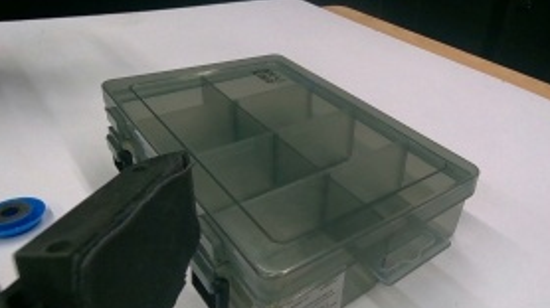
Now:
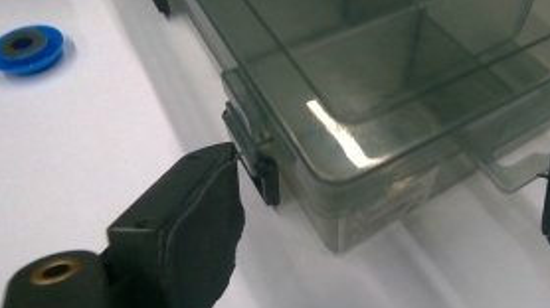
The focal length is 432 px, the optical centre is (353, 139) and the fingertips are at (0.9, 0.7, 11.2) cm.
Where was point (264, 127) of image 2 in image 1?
[222, 253]
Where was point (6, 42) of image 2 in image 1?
out of view
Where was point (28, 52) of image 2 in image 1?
[14, 219]
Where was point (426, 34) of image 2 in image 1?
[331, 190]
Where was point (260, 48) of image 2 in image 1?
[222, 203]
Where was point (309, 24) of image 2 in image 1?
[251, 187]
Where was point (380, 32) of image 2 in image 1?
[300, 189]
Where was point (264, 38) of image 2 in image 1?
[223, 196]
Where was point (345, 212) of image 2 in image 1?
[279, 303]
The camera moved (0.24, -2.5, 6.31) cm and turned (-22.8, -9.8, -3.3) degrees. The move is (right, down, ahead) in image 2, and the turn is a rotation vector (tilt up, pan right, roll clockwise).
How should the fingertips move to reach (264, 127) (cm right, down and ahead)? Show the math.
In image 1: (222, 253)
Lens distortion: small
Corrected for the turn = (222, 253) rotated by (22.8, 9.8, 3.3) degrees = (301, 72)
Shift in y = 72 - 127 = -55 px
Pixels from centre = 72 - 139 = -67 px
Depth = (focal length * move down - pixels from centre * move ahead) / shift = (432 * (-2.5) - (-67) * 6.31) / (-55) = (-1080 - (-422.77)) / (-55) = -657.23 / (-55) = 11.9 cm
Right of the camera = (x - centre x) * depth / focal length = (264 - 353) * 11.9 / 432 = -2.5 cm
Down from the camera = (y - centre y) * depth / focal length = (127 - 139) * 11.9 / 432 = -0.3 cm
Offset = (right, down, depth) - fingertips = (-2.5, -0.3, 11.9) - (0.9, 0.7, 11.2) = (-3.4, -1.0, 0.7) cm
Between the fingers? maybe
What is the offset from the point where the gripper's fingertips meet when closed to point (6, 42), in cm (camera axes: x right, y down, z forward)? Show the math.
In image 1: out of view, so can't triangulate
Depth: about 18.0 cm
Right of the camera: about -14.6 cm
Down from the camera: about -4.1 cm
Offset = (right, down, depth) - fingertips = (-14.6, -4.1, 18.0) - (0.9, 0.7, 11.2) = (-15.5, -4.8, 6.8) cm
Between the fingers? no
